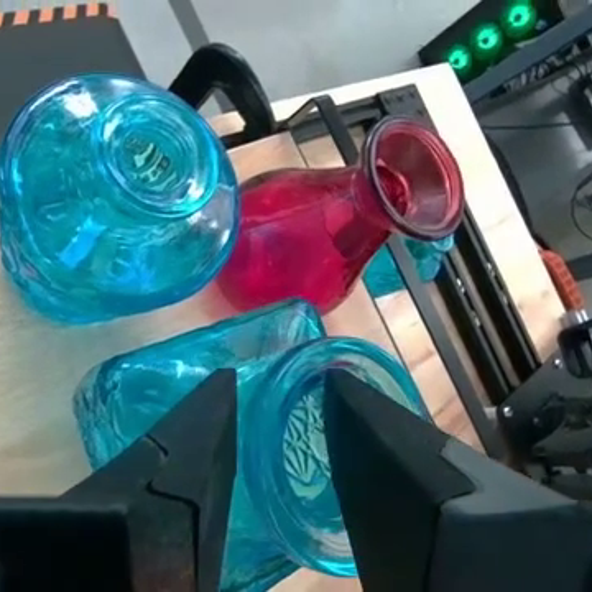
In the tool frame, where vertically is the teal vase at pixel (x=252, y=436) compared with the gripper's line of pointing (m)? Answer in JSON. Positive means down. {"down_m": 0.007}
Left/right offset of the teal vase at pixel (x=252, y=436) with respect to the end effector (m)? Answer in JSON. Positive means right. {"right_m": -0.007}
